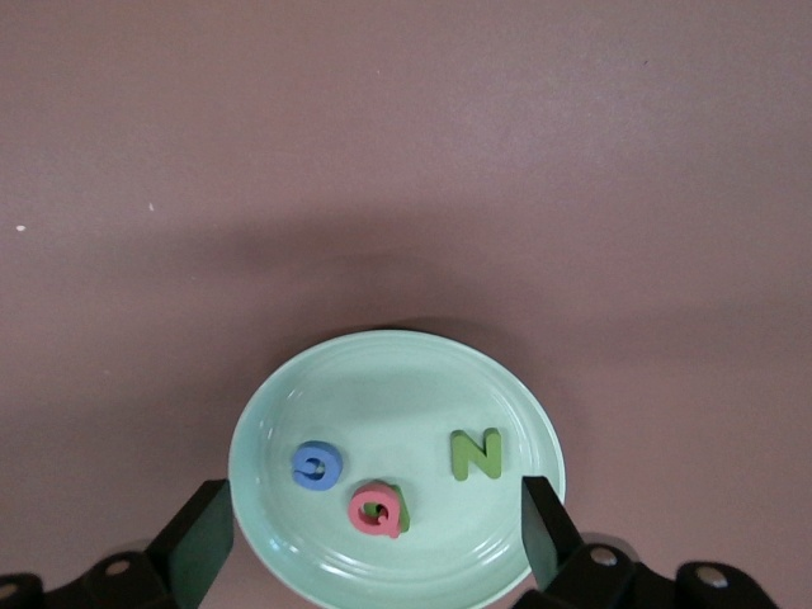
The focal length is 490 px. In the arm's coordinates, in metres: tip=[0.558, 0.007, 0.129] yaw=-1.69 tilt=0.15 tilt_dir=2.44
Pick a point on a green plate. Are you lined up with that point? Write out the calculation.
Green plate: at (382, 393)
Going straight down, the gripper lands at: (406, 355)
Error right in the picture ≈ -0.015 m
Error up in the picture ≈ -0.025 m
Picture right, in the arm's axes = (cos(yaw), sin(yaw)) = (cos(-1.69), sin(-1.69)) = (-0.119, -0.993)
Picture up, in the arm's axes = (-sin(yaw), cos(yaw)) = (0.993, -0.119)
Move = error right × picture right + error up × picture up = -0.015 × (-0.119, -0.993) + (-0.025) × (0.993, -0.119) = (-0.023, 0.018) m
New position = tip + move = (0.558, 0.007) + (-0.023, 0.018) = (0.535, 0.025) m
Distance to move = √((-0.023)² + 0.018²) = 0.029 m
Lined up (within 0.02 m)? 0.029 ≥ 0.02, so no
